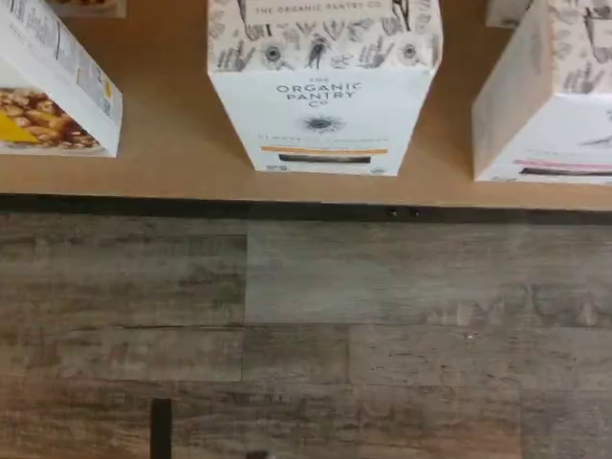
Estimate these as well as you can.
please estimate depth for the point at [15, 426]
~53 cm.
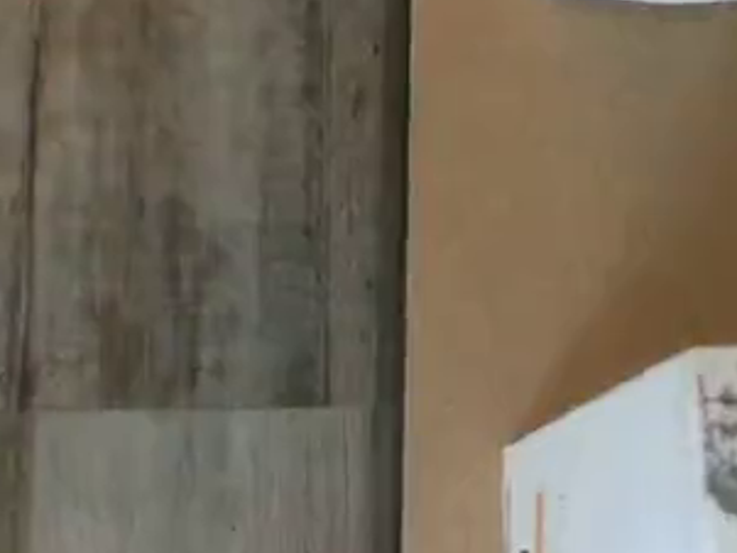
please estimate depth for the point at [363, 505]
~43 cm.
